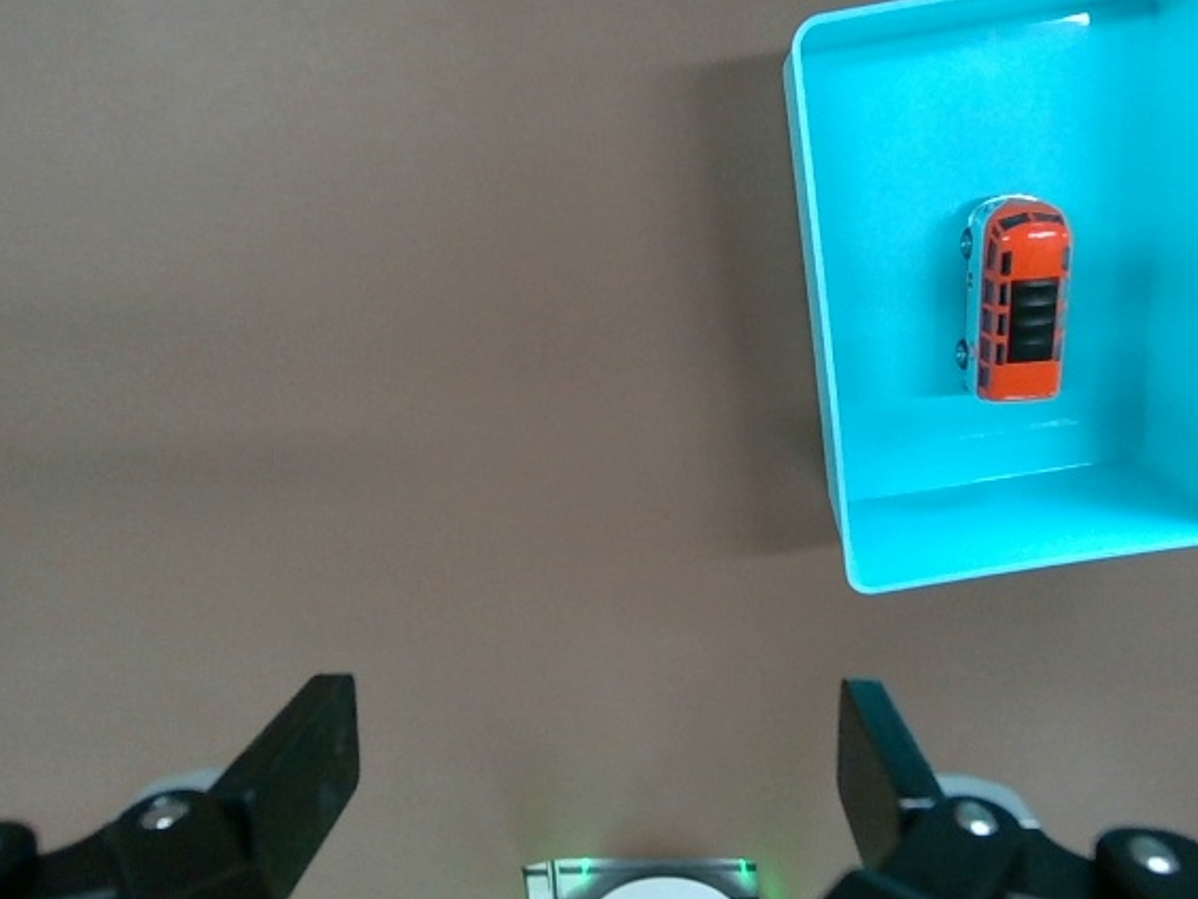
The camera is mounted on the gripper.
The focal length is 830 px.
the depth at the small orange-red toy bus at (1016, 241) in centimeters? The depth at the small orange-red toy bus at (1016, 241) is 46.7 cm.
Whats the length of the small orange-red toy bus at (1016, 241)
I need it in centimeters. Along its longest axis, the small orange-red toy bus at (1016, 241) measures 12.1 cm.
